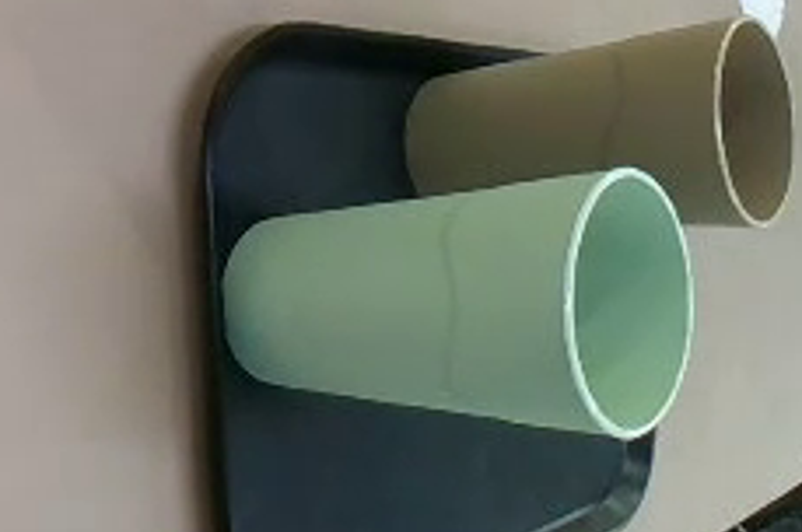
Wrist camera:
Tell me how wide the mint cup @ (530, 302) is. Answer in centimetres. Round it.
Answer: Just about 7 cm.
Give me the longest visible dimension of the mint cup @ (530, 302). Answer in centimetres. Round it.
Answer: It's about 17 cm long.
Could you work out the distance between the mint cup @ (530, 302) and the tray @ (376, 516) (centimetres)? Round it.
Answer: Somewhere around 20 cm.
